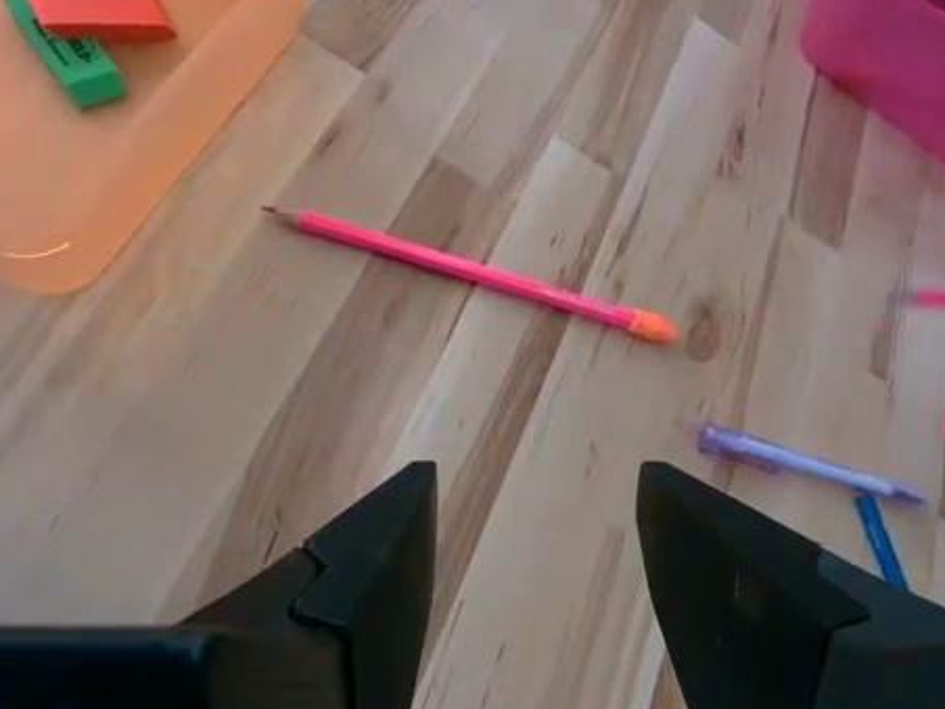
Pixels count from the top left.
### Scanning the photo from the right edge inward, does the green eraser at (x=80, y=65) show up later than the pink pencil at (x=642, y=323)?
yes

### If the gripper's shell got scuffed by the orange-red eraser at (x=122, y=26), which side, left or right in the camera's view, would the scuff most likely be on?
left

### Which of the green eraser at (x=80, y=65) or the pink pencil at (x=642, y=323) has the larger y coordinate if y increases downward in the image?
the pink pencil

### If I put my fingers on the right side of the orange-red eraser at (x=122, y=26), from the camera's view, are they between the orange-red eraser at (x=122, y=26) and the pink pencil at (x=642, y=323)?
yes

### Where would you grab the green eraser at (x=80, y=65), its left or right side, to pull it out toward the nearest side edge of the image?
left

